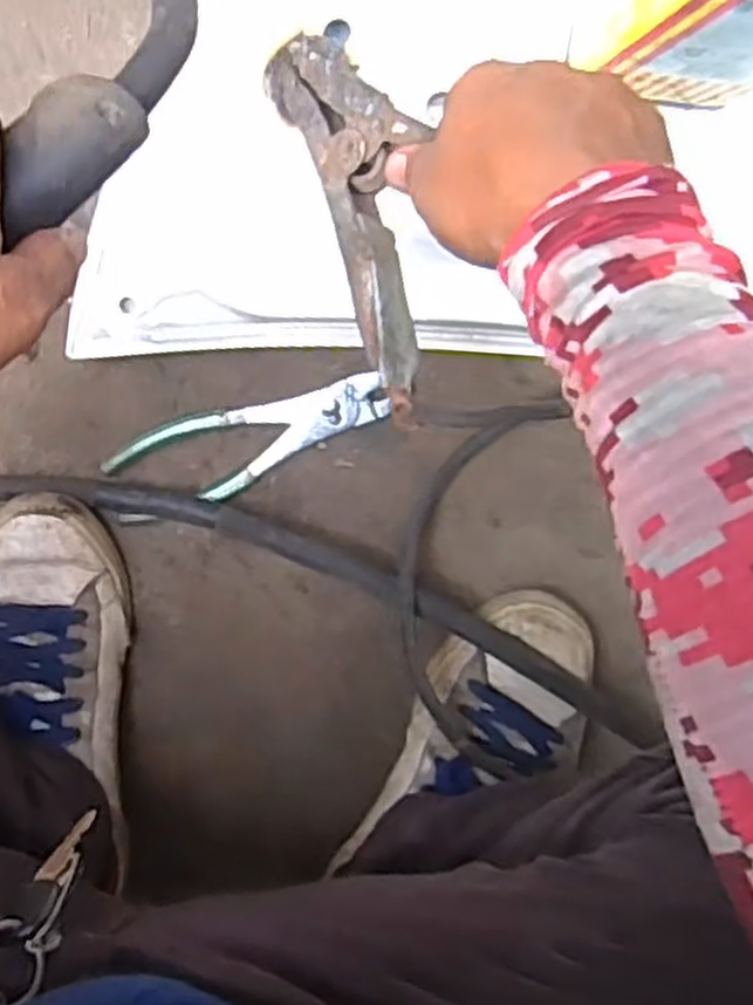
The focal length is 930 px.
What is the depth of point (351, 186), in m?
0.40
